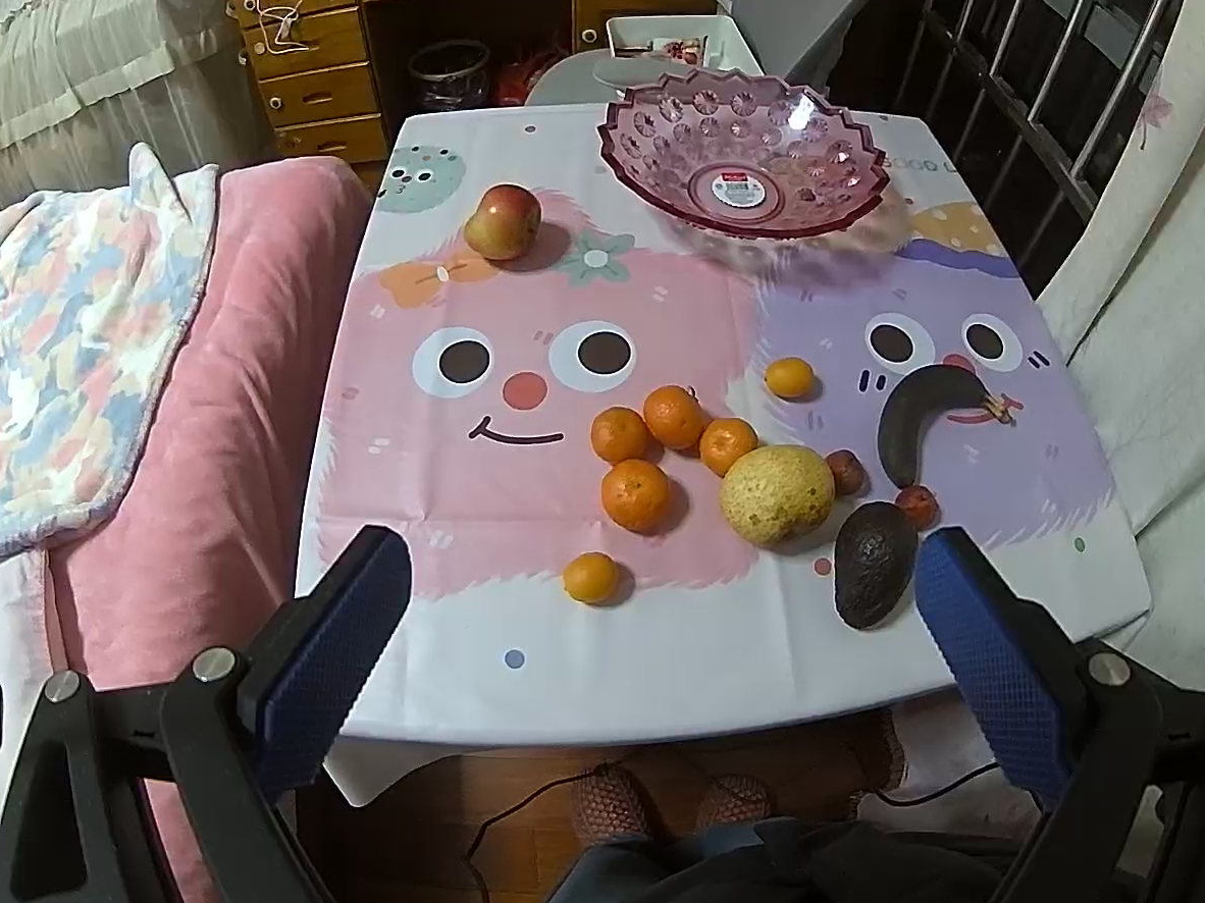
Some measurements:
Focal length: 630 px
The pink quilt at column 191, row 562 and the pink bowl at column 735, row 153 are 73 centimetres apart.
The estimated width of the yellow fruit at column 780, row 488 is 7 centimetres.
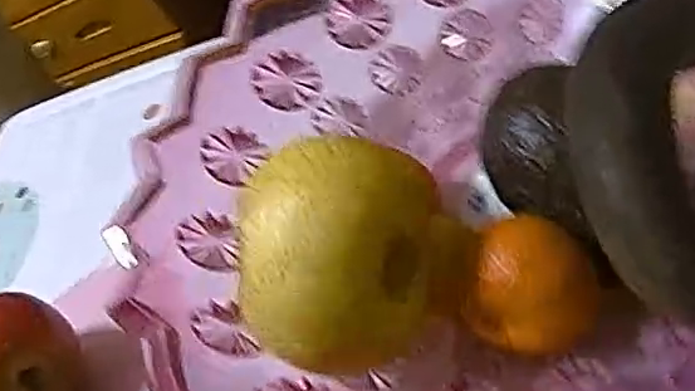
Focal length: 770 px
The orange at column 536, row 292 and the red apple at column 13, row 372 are 21 centimetres apart.
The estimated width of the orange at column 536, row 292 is 4 centimetres.
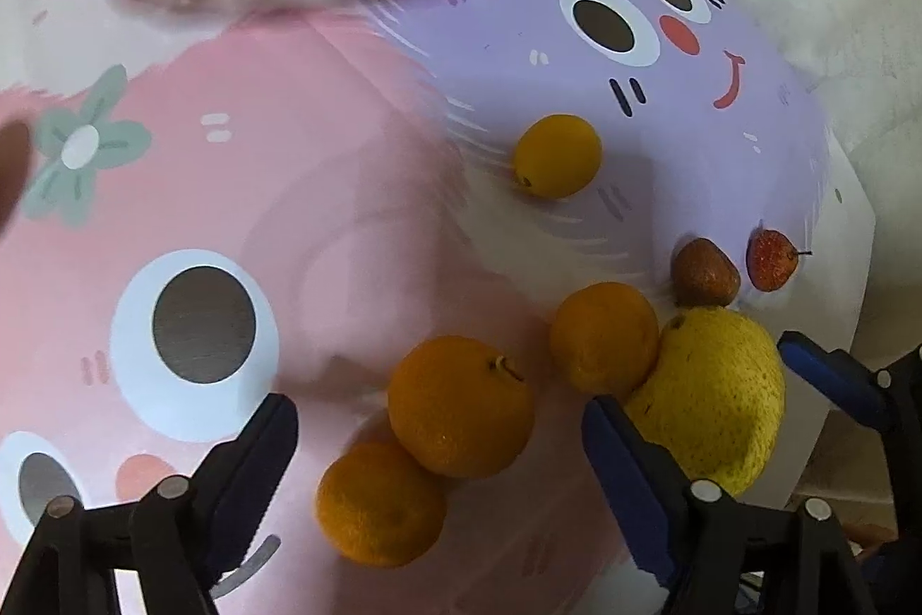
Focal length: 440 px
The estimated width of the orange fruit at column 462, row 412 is 4 centimetres.
